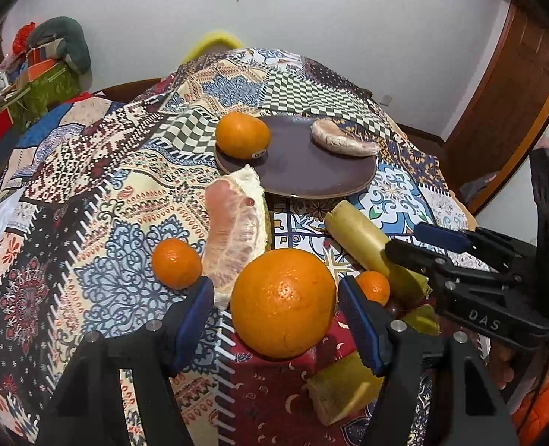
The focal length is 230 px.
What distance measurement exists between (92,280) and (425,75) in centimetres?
208.0

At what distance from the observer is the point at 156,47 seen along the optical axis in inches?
36.48

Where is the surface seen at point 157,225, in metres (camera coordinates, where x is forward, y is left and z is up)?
(0.180, 0.101, -0.003)

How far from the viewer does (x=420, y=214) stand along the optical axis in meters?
0.24

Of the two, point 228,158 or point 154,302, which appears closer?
point 154,302

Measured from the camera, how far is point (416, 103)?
1.45 meters

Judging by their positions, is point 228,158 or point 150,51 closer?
point 228,158

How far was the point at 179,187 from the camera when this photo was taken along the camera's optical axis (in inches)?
8.34

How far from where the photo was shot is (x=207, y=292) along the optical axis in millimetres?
99

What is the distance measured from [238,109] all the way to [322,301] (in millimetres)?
339

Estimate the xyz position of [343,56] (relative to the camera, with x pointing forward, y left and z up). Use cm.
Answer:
(115.1, -44.7, 108.5)

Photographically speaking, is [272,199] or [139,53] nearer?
[272,199]

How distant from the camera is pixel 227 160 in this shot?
243mm

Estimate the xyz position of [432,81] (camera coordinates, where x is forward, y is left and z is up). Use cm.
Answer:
(125.1, -126.7, 114.4)

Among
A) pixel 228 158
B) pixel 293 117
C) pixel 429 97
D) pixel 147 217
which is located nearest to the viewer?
pixel 147 217

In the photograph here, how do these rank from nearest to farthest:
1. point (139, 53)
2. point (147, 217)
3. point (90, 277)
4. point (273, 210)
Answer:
point (90, 277)
point (147, 217)
point (273, 210)
point (139, 53)

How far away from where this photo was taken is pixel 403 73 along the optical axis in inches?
48.43

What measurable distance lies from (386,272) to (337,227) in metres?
0.06

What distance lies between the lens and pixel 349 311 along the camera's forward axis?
0.09 meters

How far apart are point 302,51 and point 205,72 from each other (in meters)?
1.11

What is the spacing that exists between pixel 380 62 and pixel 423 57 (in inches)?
15.29

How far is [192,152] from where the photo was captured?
0.25 m

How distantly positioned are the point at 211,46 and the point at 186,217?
1350 mm
